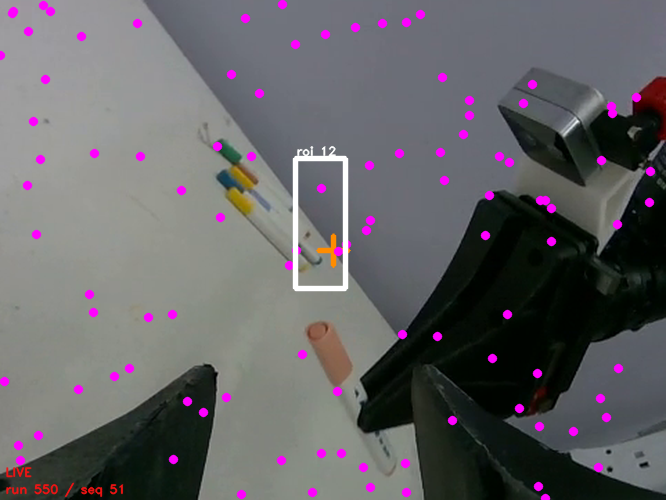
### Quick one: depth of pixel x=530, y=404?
25.3 centimeters

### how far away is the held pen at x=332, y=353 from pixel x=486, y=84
52.2 centimeters

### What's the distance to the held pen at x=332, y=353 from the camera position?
22.3 centimeters

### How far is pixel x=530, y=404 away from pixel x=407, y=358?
6.4 centimeters

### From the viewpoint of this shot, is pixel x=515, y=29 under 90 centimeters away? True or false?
true

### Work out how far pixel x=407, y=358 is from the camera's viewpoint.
25.2 centimeters

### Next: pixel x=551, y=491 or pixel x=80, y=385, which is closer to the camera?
pixel x=551, y=491

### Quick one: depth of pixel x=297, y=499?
40.4 centimeters

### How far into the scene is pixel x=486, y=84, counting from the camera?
64.9 centimeters

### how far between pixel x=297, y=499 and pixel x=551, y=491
38.0 centimeters

